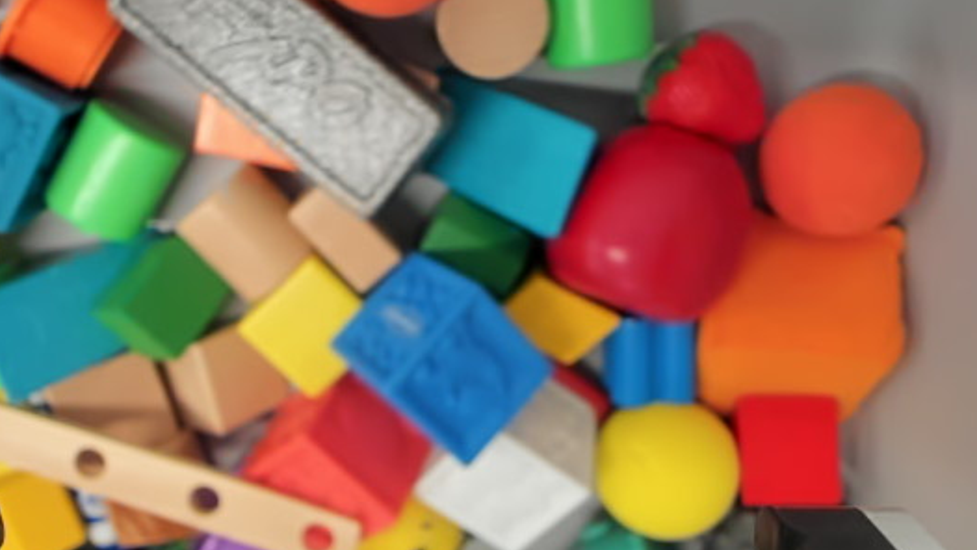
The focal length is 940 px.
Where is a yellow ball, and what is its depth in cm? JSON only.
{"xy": [669, 469], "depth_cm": 39.2}
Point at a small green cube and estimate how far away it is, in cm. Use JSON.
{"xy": [169, 296], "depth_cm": 38.6}
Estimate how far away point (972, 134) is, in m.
0.361
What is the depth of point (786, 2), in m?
0.398
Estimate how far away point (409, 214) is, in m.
0.414
